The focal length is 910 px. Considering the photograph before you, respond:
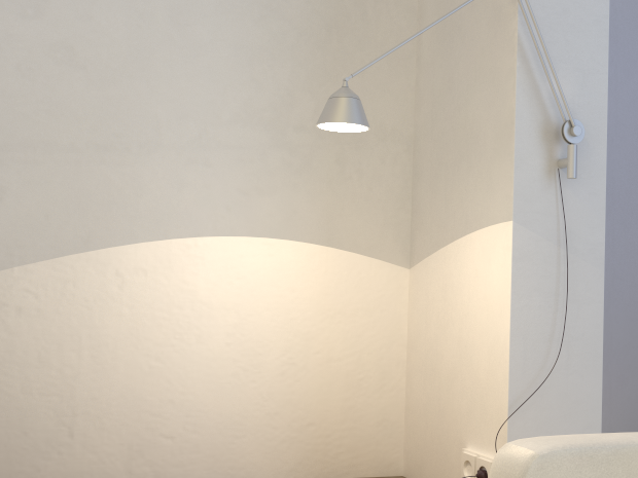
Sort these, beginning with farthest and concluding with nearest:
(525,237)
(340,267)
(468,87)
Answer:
1. (340,267)
2. (468,87)
3. (525,237)

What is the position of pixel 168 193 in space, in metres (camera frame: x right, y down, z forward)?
(-0.52, -0.16, 3.17)

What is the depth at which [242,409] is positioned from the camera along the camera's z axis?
3232 millimetres

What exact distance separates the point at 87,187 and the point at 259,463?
114cm

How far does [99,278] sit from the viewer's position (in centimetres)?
308

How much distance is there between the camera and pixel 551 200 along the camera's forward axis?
2882 mm

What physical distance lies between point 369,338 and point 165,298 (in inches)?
30.9

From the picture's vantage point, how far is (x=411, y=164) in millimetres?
3504

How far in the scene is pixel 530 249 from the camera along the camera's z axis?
9.34ft

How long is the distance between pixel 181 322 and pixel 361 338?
68 centimetres

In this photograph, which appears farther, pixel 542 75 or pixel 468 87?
pixel 468 87

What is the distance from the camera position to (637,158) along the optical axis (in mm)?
5353

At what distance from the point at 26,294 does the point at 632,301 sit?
362cm

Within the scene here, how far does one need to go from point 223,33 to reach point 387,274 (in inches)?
42.3

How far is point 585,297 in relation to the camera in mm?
2912

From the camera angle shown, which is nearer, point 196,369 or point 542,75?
point 542,75

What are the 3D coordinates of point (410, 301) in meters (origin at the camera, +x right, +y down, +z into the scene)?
(0.35, 0.24, 3.46)

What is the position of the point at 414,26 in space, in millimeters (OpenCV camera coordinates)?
(369, -825, 3532)

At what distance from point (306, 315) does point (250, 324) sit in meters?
0.21

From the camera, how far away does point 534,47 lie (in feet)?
9.46

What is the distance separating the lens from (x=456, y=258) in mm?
3148

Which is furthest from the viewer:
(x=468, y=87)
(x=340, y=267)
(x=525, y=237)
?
(x=340, y=267)

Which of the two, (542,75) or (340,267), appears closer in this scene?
(542,75)
